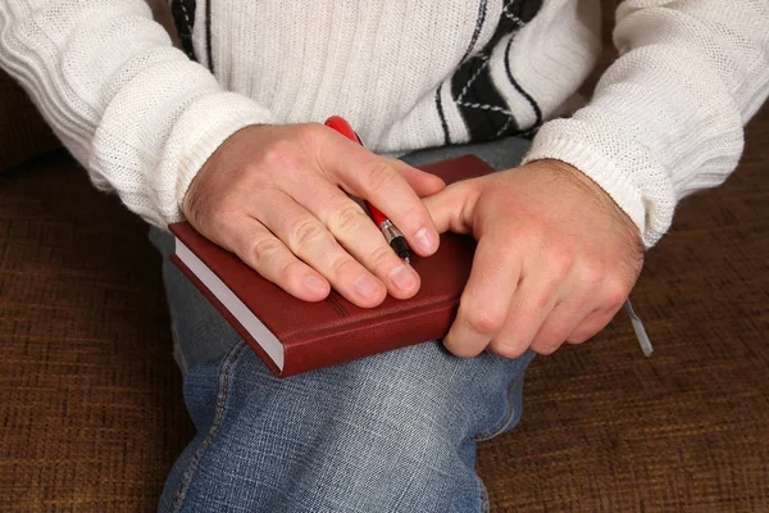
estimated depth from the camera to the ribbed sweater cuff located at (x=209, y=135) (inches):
36.4
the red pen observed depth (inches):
35.0
